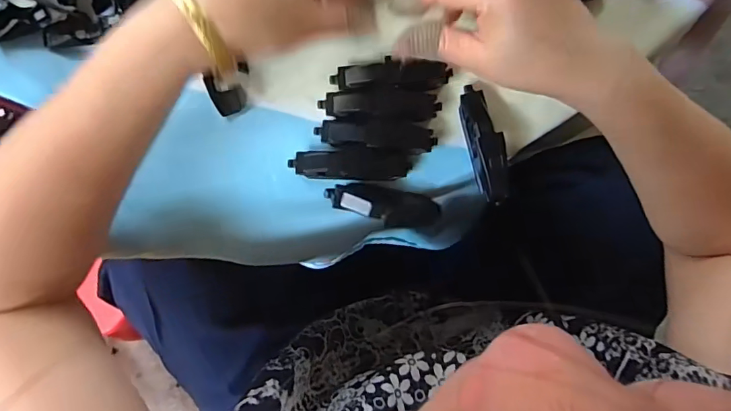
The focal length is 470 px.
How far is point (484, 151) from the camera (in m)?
0.302
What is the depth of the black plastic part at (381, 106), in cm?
31.9
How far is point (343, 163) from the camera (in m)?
0.312
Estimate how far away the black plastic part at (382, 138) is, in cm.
31.7
